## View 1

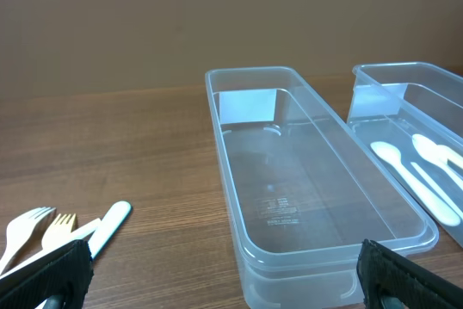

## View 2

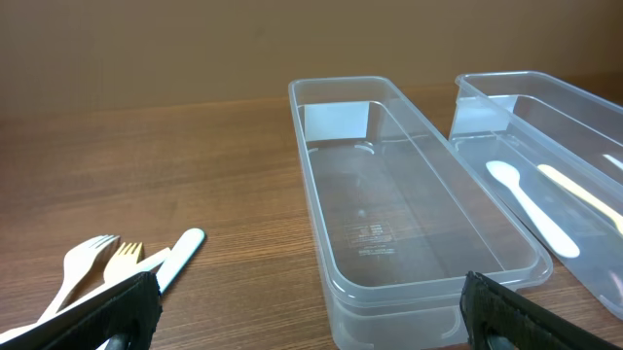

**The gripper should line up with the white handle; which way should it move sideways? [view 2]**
Right.

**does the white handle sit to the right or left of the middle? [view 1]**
Right.

